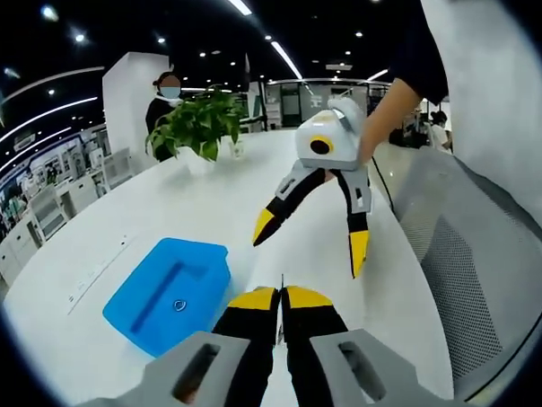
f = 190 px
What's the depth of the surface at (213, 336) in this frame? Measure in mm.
55 millimeters
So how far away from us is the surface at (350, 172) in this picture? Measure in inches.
8.5 inches
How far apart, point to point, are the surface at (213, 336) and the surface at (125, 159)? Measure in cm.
273.1 centimeters
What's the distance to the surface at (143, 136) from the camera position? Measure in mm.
2397 millimeters
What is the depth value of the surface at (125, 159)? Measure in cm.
190.6 centimeters
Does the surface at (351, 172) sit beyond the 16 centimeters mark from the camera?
Yes
